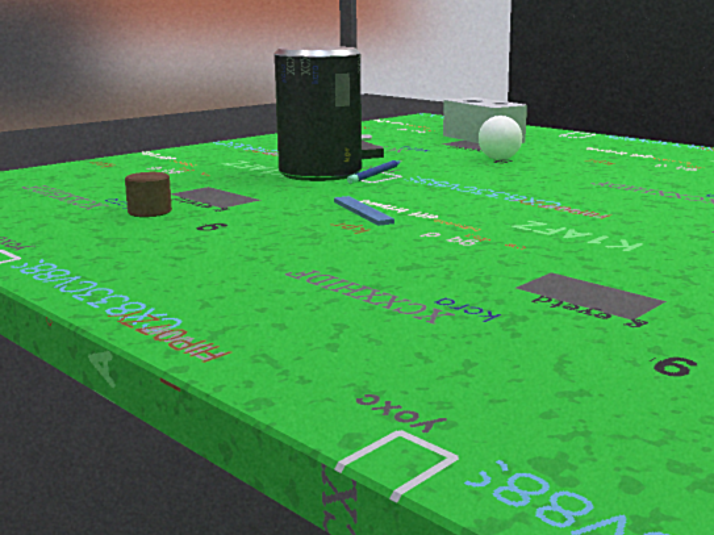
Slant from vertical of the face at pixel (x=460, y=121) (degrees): 0
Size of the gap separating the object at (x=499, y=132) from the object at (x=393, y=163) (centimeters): 8
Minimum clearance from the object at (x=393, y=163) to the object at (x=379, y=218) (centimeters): 6
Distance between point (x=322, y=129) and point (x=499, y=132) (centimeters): 18
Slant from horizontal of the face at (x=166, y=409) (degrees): 90
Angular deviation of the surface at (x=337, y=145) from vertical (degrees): 0
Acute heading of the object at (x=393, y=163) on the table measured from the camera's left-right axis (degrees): 61
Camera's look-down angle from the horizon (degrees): 18
